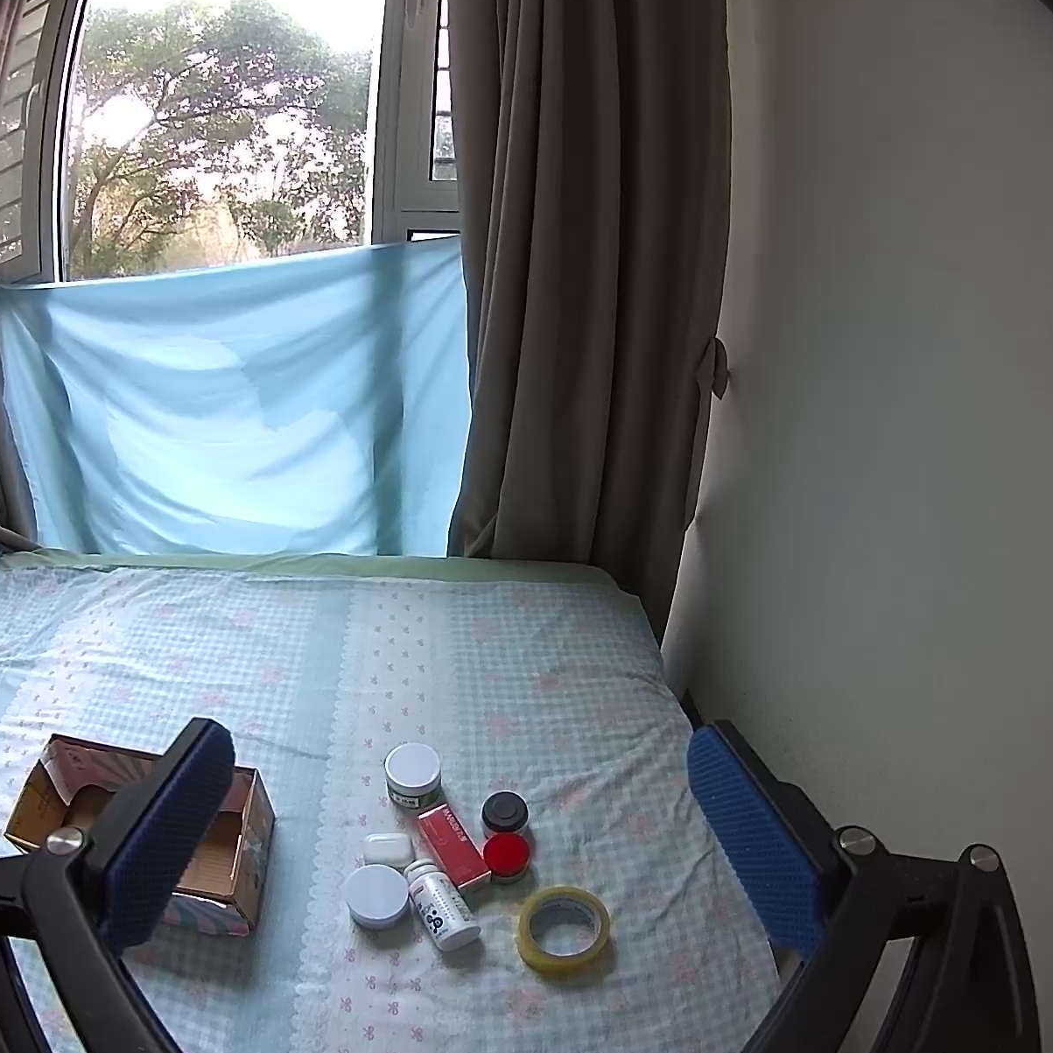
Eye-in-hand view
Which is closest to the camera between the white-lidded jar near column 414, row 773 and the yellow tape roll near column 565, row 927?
The nearer one is the yellow tape roll.
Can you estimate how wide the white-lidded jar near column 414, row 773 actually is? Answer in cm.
Probably around 6.7 centimetres.
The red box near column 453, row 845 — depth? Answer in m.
About 0.548 metres.
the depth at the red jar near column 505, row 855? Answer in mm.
Estimated at 535 millimetres.
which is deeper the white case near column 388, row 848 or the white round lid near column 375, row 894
It's the white case.
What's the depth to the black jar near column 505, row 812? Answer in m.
Somewhere near 0.575 metres.
